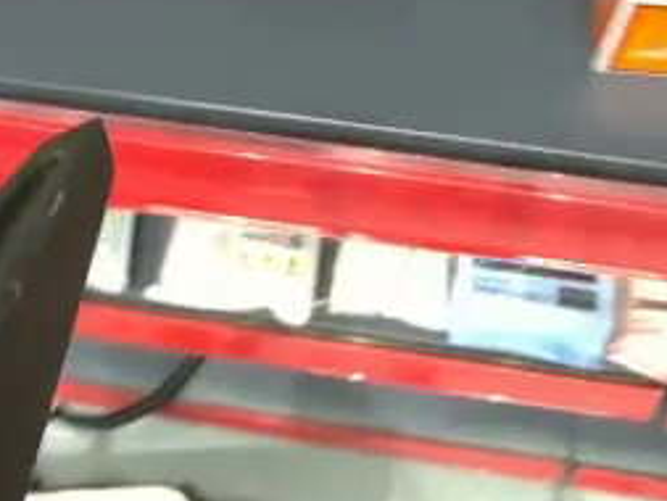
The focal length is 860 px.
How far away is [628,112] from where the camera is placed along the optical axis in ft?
0.99

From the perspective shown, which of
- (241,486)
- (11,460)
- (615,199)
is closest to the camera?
(11,460)

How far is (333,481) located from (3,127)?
86.8cm

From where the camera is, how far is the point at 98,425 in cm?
111.3

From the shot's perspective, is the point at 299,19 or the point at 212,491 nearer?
the point at 299,19

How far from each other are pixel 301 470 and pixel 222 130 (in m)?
0.87

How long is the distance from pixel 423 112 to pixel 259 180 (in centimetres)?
6.3

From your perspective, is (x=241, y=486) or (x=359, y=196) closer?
(x=359, y=196)

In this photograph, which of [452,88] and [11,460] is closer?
[11,460]

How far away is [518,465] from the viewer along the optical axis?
110.9 centimetres

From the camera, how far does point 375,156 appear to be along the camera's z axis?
284 mm

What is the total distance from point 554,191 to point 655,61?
6.1 centimetres

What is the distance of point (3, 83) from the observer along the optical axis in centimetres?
31.8

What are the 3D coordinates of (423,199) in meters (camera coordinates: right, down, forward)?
(0.031, -0.018, 0.294)

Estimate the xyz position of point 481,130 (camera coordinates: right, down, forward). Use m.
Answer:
(0.053, -0.043, 0.303)

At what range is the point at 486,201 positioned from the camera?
0.954 feet

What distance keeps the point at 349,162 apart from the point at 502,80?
2.68 inches

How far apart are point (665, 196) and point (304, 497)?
2.927 ft

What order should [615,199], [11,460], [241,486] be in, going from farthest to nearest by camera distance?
[241,486] → [615,199] → [11,460]

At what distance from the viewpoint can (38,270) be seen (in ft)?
0.32

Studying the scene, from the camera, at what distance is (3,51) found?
320 millimetres

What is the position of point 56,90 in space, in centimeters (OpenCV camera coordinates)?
(-10.1, -5.9, 31.6)

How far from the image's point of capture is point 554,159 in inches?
11.66
